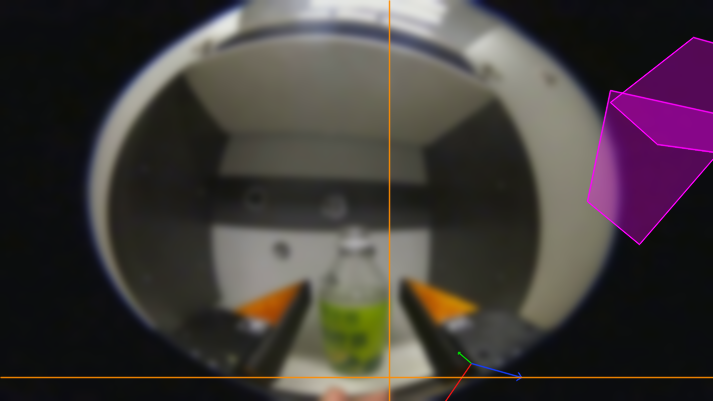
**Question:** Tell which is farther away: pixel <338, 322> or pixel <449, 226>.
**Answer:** pixel <449, 226>

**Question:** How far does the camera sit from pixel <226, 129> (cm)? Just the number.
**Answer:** 26.8

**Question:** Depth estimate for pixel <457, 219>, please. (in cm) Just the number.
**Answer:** 29.9

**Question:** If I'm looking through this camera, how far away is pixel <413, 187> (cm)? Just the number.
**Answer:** 38.2

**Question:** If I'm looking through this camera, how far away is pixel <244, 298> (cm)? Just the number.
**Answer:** 26.4

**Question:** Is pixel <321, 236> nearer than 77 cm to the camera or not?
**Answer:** yes

